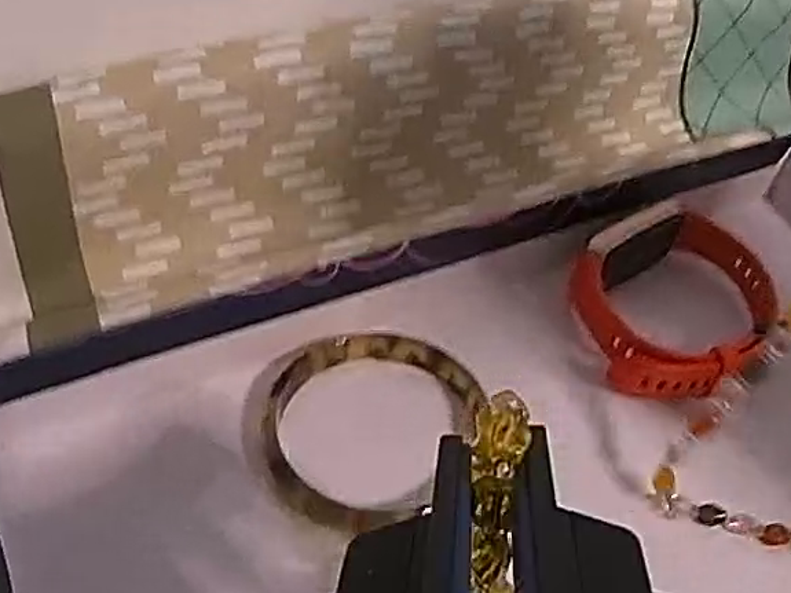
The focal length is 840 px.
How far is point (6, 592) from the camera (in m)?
0.15
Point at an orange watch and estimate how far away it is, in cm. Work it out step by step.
Position in the image: (629, 246)
Endpoints: (635, 215), (717, 388)
Size in pixels = sqrt((717 - 635)^2 + (388 - 215)^2) = 191 px
Physical size ≈ 6.1 cm
Depth = focal length * physical size / size in pixels = 840 * 6.1 / 191 = 26.8 cm
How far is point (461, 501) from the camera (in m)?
0.11
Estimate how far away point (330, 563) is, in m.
0.19
